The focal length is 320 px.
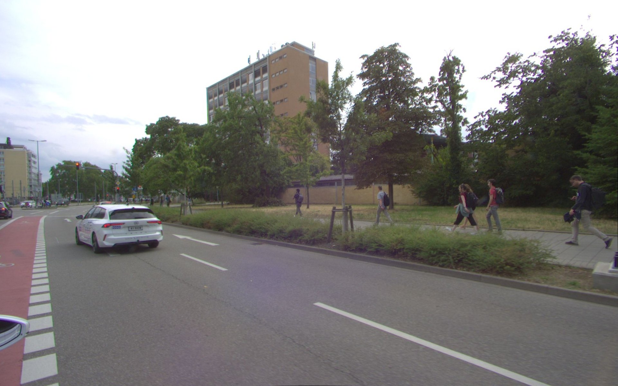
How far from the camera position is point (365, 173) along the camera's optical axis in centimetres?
2290

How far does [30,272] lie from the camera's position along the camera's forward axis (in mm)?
6830

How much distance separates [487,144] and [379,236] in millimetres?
16277

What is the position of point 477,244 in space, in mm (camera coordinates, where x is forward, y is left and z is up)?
(6530, -3481, -910)

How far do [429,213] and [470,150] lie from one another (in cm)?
674

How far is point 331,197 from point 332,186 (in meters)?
1.33

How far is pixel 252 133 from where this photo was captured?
106ft

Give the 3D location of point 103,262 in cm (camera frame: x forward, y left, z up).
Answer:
(789, 514, -154)

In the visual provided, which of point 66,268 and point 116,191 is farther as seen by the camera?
point 116,191

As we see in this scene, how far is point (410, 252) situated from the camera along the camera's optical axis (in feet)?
23.9

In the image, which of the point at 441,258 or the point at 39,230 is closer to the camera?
the point at 441,258

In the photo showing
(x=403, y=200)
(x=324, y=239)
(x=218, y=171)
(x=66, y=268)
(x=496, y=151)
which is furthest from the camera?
(x=218, y=171)

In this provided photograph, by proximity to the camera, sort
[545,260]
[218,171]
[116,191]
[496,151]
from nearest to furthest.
[545,260] → [496,151] → [218,171] → [116,191]

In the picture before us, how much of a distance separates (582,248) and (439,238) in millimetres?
4031

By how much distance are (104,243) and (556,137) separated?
79.6 feet

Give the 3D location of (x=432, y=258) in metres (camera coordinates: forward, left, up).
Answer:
(6.76, -2.63, -1.22)

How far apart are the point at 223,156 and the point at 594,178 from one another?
2727 cm

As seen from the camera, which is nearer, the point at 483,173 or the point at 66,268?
the point at 66,268

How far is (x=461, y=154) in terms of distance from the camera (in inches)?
1030

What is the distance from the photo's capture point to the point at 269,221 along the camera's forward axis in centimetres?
1236

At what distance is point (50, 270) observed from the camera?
277 inches

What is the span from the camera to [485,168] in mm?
24236

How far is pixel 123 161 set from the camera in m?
30.9
